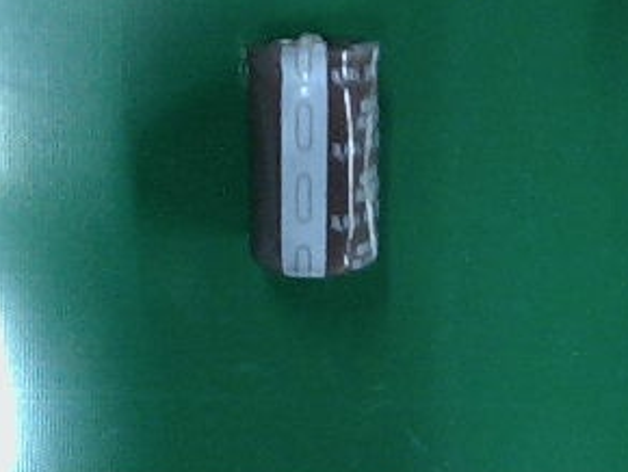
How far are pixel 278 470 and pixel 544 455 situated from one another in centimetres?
6.9

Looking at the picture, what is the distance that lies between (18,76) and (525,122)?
12.1 cm

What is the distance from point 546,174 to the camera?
0.25 metres

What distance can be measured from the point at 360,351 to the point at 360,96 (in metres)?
0.07

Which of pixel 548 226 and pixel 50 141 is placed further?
pixel 548 226

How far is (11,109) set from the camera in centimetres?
22.8

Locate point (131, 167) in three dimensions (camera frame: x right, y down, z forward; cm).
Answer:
(-4.3, -1.6, 23.5)

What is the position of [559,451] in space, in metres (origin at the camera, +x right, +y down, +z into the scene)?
(0.063, 0.056, 0.267)

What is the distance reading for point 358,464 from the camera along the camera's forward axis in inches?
10.32

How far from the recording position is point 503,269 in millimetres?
253

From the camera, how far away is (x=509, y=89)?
0.24 meters

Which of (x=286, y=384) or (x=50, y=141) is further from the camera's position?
(x=286, y=384)

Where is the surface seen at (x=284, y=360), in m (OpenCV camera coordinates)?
(-0.007, 0.031, 0.252)

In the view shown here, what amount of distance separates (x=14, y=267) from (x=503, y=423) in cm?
13.0

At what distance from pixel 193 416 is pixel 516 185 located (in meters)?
0.10

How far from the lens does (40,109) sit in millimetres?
229

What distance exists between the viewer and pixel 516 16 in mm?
237

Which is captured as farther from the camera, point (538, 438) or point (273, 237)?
point (538, 438)

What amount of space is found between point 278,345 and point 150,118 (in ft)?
0.21

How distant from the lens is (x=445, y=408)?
0.26 meters

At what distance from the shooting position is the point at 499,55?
239 mm
